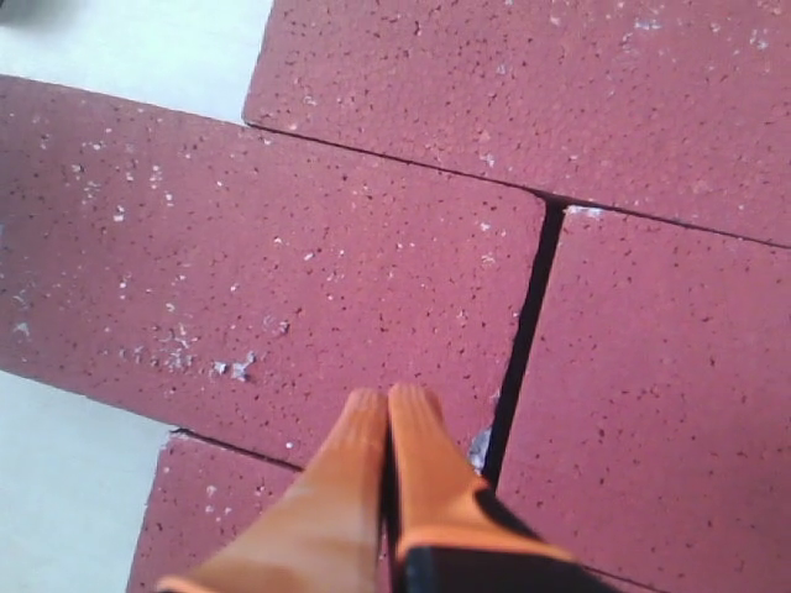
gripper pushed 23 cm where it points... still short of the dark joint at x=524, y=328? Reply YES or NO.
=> NO.
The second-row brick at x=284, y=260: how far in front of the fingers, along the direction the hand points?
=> 0.118 m.
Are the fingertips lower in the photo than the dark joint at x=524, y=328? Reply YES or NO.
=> YES.
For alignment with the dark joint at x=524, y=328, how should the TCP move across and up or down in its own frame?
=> 0.049 m to the right, 0.023 m down.
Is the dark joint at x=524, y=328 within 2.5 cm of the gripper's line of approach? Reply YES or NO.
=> NO.
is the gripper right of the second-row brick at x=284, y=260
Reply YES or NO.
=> YES.
